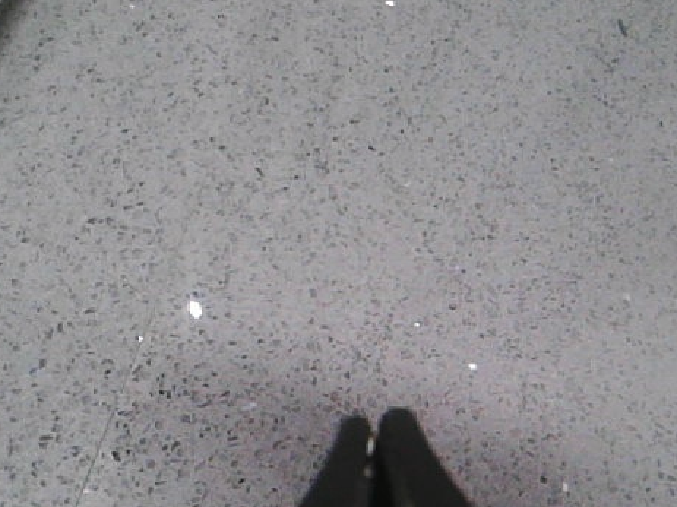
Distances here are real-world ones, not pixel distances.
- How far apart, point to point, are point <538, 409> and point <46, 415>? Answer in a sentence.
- I'd say 6.8 inches.
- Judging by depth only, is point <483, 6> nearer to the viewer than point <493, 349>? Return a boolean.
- False
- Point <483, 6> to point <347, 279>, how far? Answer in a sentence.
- My estimate is 6.4 inches.
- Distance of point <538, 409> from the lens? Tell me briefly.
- Estimated at 10.6 inches.
